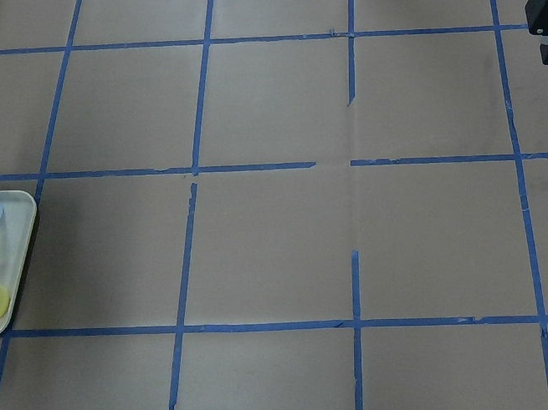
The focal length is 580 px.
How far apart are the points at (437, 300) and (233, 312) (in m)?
0.279
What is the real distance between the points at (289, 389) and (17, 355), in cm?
37.6
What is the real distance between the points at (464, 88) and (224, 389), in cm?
56.8
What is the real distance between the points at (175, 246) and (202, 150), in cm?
15.7
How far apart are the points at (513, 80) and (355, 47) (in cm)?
26.2
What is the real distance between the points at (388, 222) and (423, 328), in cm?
15.6
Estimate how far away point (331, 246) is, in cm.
83.1
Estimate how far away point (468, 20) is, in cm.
98.0
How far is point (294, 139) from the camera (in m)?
0.906
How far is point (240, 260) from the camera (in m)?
0.827
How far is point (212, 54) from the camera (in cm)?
98.3
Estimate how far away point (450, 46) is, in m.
0.957
